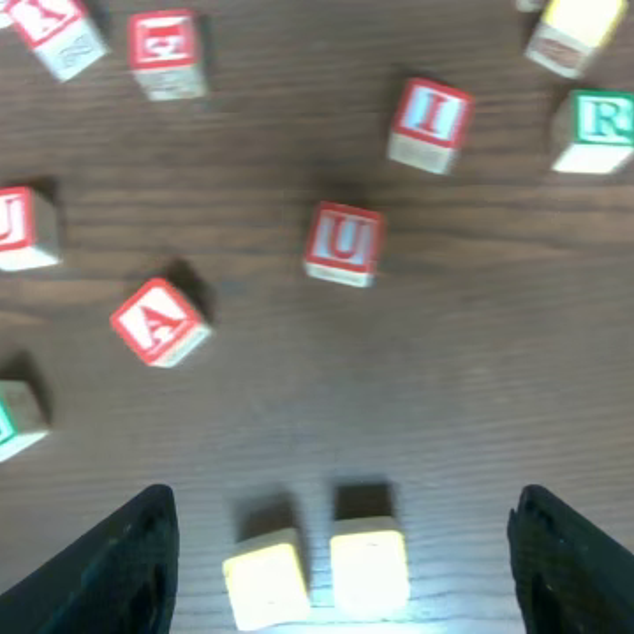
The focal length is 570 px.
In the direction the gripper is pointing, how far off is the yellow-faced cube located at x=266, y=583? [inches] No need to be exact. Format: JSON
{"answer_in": 4}
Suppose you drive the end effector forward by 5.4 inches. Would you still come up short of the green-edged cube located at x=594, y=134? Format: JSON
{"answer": true}
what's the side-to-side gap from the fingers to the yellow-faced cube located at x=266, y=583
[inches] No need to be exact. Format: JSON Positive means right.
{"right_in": -1}
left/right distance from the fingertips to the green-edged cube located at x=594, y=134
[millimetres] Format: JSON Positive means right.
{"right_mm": 121}
